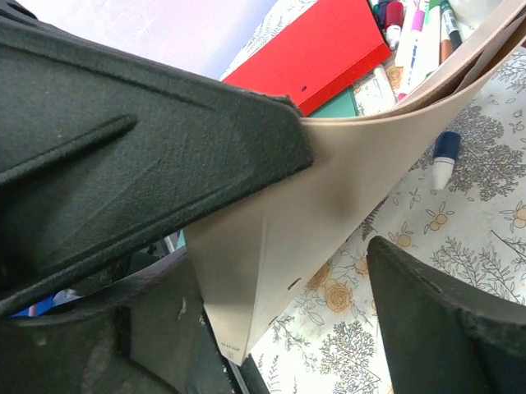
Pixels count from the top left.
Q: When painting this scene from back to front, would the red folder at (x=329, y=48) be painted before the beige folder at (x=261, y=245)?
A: yes
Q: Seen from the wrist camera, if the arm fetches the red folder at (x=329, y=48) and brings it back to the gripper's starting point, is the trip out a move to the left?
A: no
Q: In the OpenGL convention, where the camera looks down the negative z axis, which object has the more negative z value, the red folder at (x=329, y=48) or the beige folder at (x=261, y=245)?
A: the red folder
